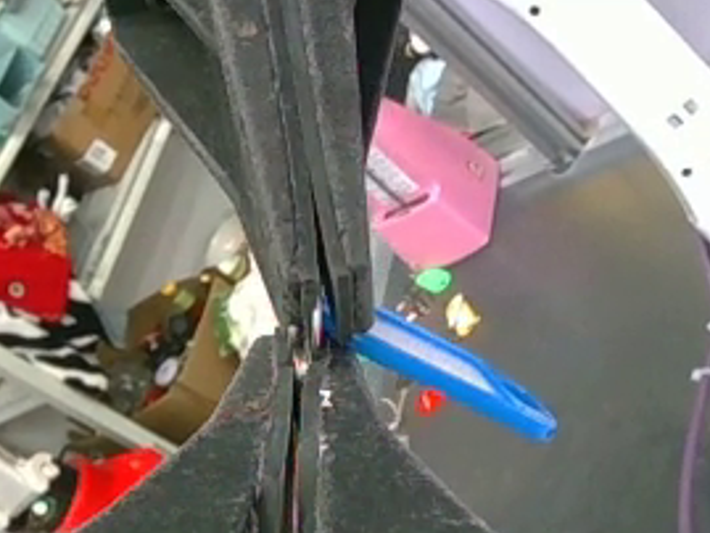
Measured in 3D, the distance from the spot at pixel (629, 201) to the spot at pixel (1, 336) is 59.5 inches.
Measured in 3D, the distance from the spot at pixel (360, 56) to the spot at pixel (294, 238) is 2.0 inches.
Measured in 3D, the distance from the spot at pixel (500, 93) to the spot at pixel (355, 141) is 29.6 inches.
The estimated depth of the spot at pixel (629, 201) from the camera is 32.2 inches.
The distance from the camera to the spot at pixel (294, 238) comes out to 5.0 inches.
